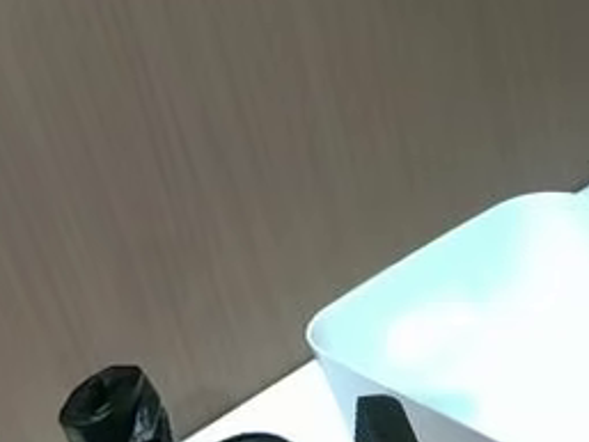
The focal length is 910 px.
The spot at (244, 376) is how far from the camera? Give it in inches.
25.9
From the camera's point of view, is the spot at (115, 204) more than 45 inches away?
no
Is it the case that the spot at (459, 133) lies farther from the camera than the spot at (214, 3)?
yes
Say whether the spot at (42, 154) is located less than 11 inches from the camera that shot this.
no
Work out how far the spot at (113, 74) is from the spot at (244, 376). Give it in inches.
9.4
For this image, determine the depth of the spot at (113, 74). Give it in inches.
21.8
I'd like the distance from the camera to the spot at (138, 154). Give it in inches.
22.6
